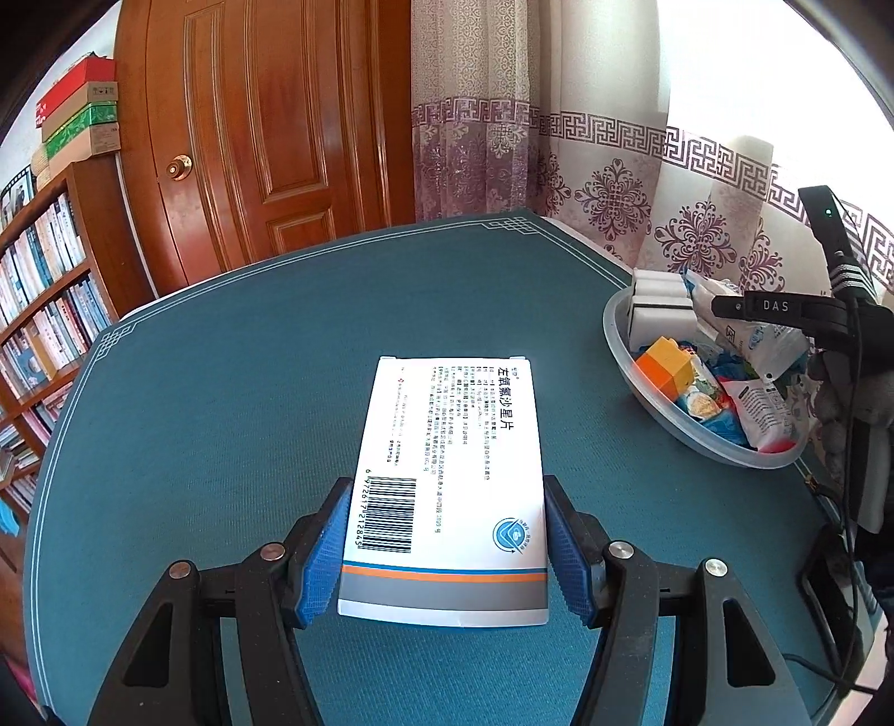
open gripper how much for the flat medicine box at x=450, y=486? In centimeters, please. roughly 6.3 cm
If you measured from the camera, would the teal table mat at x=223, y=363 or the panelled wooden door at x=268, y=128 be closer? the teal table mat
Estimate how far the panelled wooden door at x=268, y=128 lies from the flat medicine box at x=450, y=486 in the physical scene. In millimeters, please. roughly 984 mm
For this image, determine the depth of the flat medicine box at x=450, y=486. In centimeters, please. roughly 10.7 cm
